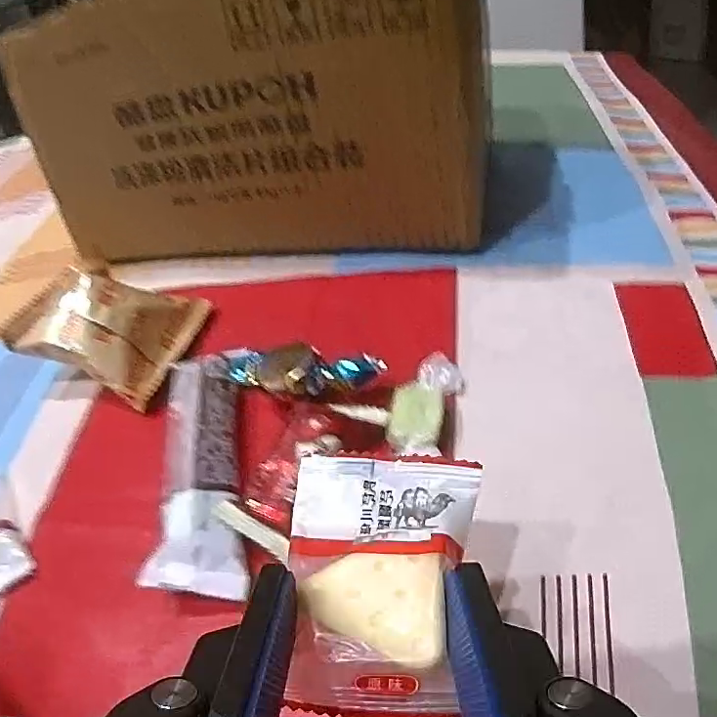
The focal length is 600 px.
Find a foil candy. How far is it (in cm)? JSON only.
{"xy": [297, 365], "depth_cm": 21.6}
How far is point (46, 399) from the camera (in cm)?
25.8
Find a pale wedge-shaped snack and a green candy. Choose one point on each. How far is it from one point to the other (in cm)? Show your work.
Pale wedge-shaped snack: at (381, 576), depth: about 12.5 cm
Green candy: at (418, 415), depth: about 20.6 cm
Difference across the image: about 3.7 cm
Depth difference = 20.6 - 12.5 = 8.1 cm
Distance = sqrt(difference across the image^2 + depth difference^2) = sqrt(3.7^2 + 8.1^2) = 8.9 cm
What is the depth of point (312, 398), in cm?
21.7
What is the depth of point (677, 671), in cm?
14.1
